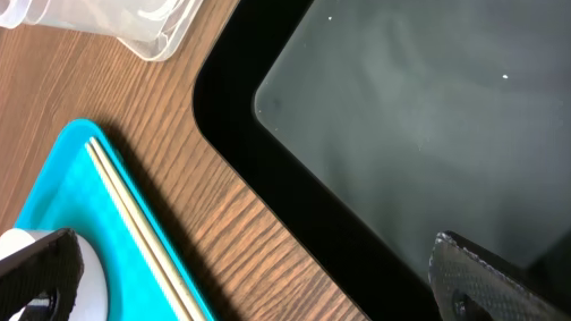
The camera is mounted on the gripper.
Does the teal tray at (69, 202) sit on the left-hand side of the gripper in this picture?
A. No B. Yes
B

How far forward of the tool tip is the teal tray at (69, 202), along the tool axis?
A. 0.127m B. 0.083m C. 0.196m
C

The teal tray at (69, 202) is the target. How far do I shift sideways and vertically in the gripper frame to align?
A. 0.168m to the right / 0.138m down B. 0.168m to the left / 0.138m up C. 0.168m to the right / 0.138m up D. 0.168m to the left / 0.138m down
D

